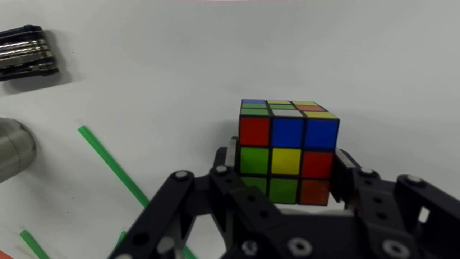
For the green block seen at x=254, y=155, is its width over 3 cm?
no
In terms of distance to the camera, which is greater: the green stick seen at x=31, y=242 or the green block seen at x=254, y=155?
The green stick.
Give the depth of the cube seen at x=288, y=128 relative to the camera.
14.3 cm, roughly.
